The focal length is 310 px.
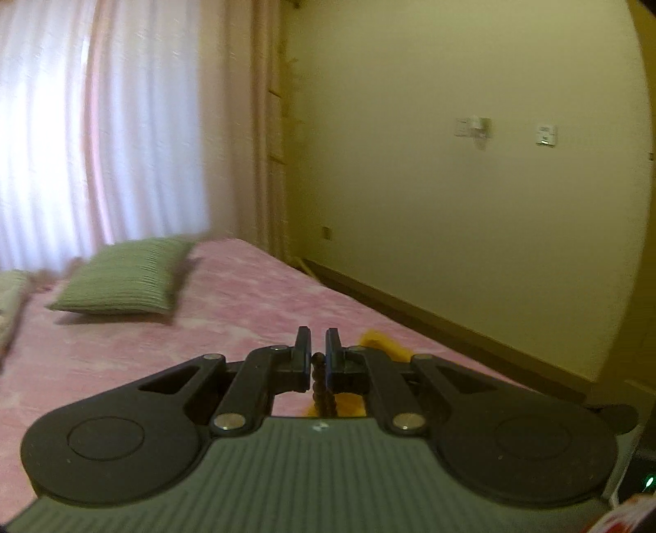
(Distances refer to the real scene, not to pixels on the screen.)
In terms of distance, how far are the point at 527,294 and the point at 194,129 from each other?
6.491 feet

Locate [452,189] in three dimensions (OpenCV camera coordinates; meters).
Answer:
(0.615, -0.323, 1.308)

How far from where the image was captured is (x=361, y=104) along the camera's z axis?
5.187 feet

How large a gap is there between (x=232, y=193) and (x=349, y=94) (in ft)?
3.145

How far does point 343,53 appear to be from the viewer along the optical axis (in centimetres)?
154.9

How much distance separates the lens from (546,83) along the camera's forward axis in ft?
2.598

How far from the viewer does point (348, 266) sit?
205.7 centimetres

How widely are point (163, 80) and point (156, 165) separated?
20.47 inches

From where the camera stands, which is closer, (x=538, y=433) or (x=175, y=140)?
(x=538, y=433)

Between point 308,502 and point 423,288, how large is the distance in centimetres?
166.5

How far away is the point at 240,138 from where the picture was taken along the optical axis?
5.929 feet

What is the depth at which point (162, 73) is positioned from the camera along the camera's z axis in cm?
137.6

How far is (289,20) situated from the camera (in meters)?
1.752

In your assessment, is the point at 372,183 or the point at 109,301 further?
the point at 372,183

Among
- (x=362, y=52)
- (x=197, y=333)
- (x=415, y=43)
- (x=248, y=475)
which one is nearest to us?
(x=248, y=475)

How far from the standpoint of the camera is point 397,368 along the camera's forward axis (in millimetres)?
88

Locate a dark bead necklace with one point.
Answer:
(320,383)

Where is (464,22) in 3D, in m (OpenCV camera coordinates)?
(0.645, -1.064, 0.950)
